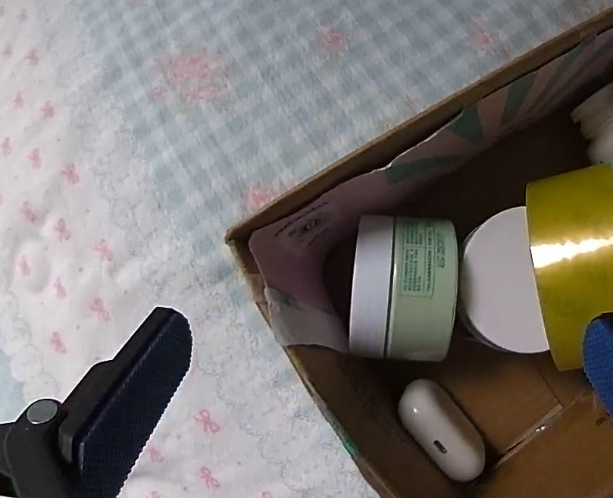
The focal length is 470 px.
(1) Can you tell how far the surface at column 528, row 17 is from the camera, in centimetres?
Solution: 25.0 cm
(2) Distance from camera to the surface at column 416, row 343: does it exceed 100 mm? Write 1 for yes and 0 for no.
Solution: 1
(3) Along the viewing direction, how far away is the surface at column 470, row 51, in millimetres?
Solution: 252 mm
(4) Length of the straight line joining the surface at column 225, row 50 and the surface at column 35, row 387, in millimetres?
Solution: 253 mm
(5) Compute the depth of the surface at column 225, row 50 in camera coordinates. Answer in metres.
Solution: 0.272 m
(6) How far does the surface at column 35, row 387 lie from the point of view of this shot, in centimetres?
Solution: 26.4 cm
